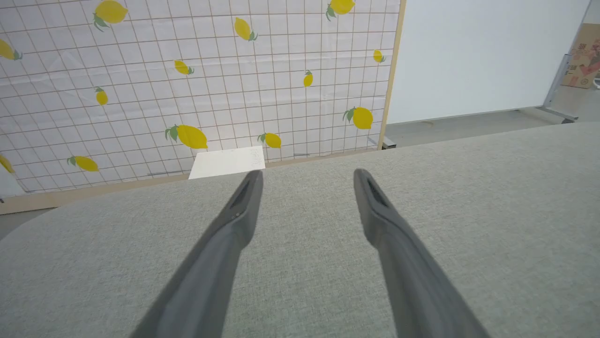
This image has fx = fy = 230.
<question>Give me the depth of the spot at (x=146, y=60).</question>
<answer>~61.5 cm</answer>
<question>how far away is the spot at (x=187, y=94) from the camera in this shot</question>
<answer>~68.3 cm</answer>
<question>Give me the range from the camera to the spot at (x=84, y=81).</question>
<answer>~60.6 cm</answer>
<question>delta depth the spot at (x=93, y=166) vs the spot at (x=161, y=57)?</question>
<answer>~11.3 cm</answer>
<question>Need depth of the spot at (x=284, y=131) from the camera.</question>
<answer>~81.2 cm</answer>
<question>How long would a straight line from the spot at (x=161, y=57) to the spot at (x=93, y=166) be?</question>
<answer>~43.8 cm</answer>
